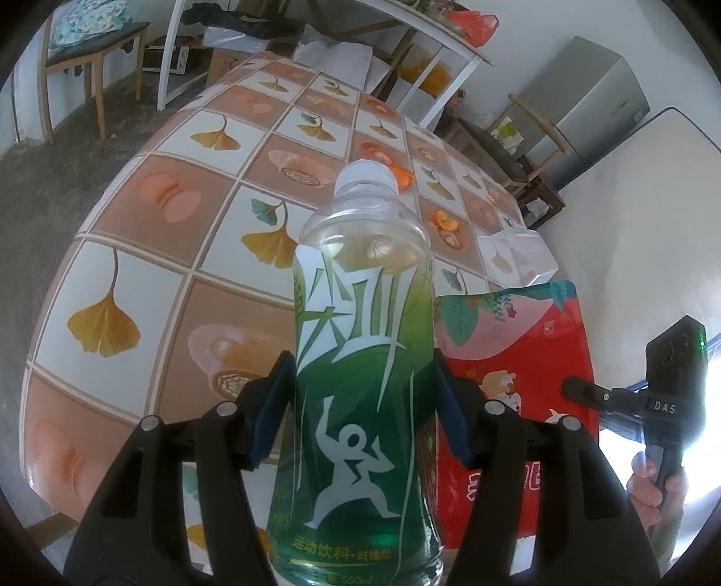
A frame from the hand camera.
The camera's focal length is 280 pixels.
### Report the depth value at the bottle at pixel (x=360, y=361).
The bottle at pixel (x=360, y=361) is at a depth of 3.5 inches.

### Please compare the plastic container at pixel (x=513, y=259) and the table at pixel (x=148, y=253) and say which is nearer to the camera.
For the plastic container at pixel (x=513, y=259) versus the table at pixel (x=148, y=253), closer to the camera is the table.

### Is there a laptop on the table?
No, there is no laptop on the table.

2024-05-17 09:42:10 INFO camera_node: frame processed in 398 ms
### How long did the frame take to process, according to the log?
The frame took 398 ms to process.

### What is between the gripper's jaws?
A clear plastic bottle with a green label is between the jaws.

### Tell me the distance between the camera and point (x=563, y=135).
The camera sees point (x=563, y=135) at a depth of 51.9 inches.

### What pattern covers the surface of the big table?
Checkered squares with leaves and fruit

